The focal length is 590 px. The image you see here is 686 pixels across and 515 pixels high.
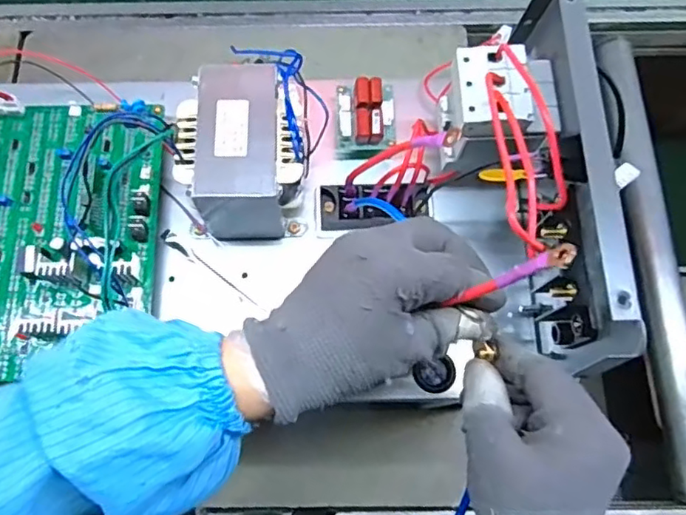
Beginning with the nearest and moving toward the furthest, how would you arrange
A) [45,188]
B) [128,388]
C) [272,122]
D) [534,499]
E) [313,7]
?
[128,388]
[534,499]
[272,122]
[45,188]
[313,7]

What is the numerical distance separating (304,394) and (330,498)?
0.455 metres

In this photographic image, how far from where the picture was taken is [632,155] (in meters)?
0.763

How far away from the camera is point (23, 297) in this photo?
404 millimetres

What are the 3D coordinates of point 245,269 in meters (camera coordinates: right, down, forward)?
(-0.075, 0.009, 0.439)

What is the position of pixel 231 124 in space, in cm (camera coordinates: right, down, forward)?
(-7.4, -8.7, 37.6)

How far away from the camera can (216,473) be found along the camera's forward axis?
28.9cm

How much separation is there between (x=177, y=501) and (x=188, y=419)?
46mm

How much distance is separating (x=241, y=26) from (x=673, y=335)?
662 millimetres

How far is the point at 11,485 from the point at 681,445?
0.682 m

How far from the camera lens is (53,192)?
0.425m

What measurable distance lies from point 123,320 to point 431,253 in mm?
162

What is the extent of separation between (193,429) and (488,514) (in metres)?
0.152

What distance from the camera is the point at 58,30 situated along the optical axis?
75.4 centimetres

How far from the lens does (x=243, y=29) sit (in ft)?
2.542

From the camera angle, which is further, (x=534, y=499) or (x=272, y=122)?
(x=272, y=122)

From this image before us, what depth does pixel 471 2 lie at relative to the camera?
803mm

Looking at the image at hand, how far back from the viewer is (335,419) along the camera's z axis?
68.0 centimetres

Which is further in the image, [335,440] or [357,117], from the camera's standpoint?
[335,440]

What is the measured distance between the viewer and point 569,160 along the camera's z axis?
33.8cm

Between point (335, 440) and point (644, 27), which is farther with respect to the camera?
point (644, 27)

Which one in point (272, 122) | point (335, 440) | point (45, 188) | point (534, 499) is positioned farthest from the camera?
point (335, 440)

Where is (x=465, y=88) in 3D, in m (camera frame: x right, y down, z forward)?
(0.076, -0.107, 0.370)
